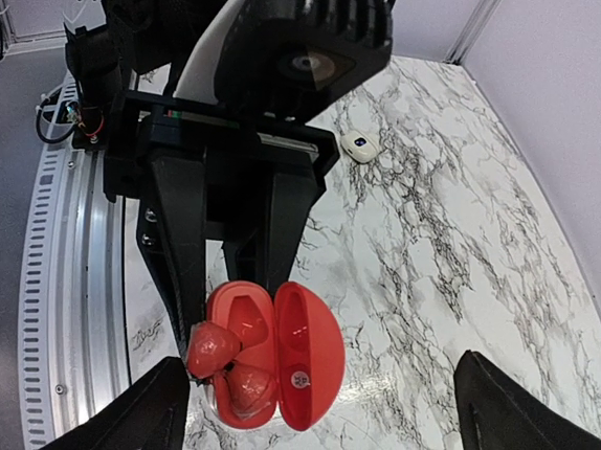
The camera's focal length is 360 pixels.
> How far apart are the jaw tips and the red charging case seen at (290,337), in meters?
0.018
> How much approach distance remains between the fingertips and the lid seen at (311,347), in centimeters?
0.7
